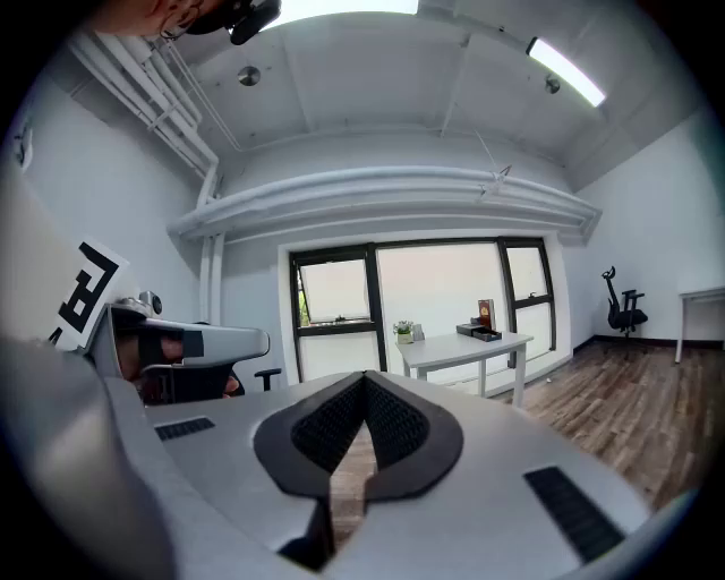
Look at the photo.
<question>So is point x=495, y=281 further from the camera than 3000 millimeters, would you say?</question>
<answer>no</answer>
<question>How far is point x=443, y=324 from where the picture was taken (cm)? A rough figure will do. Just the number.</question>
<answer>181</answer>
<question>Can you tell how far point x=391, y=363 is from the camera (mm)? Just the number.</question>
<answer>1786</answer>
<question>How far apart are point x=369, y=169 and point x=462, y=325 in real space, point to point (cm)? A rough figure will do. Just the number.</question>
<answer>149</answer>
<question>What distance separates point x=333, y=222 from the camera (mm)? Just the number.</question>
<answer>1594</answer>
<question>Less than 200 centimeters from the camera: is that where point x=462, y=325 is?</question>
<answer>yes</answer>
